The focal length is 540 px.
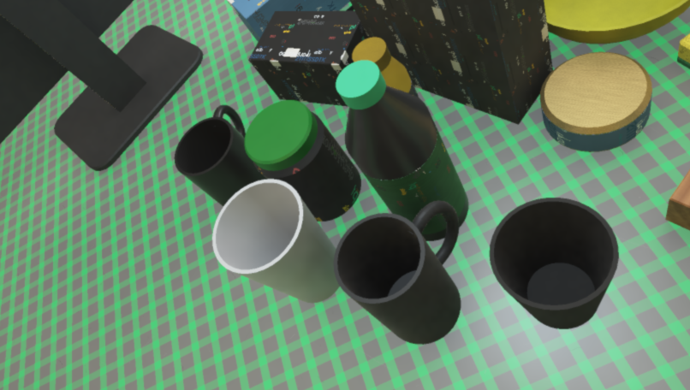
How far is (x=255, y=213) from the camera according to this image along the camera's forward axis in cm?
46.9

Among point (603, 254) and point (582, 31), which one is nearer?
point (603, 254)

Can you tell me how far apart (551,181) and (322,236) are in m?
0.20

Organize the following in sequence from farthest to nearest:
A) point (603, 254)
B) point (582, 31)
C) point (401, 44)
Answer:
point (401, 44)
point (582, 31)
point (603, 254)

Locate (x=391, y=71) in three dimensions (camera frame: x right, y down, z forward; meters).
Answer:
(0.039, -0.104, 0.458)

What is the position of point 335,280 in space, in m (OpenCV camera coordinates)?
(-0.009, 0.076, 0.485)

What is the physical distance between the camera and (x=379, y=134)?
0.37 metres

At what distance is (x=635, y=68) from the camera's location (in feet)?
1.46

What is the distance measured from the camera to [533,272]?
0.43 m

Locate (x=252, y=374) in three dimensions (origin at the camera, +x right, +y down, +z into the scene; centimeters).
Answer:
(-8.3, 16.2, 49.0)

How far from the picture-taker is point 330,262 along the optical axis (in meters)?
0.47

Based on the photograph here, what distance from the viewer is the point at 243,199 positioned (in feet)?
1.49

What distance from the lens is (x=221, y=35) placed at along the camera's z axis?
29.89 inches

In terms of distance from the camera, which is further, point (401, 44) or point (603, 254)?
point (401, 44)

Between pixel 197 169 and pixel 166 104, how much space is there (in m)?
0.20

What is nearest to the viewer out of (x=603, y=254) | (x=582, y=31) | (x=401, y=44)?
(x=603, y=254)

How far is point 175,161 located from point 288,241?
0.480ft

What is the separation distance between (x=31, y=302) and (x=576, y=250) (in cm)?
61.0

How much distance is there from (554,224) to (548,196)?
0.08 meters

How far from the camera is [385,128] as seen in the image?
1.194 ft

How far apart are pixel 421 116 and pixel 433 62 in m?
0.15

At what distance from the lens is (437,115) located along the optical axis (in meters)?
0.55
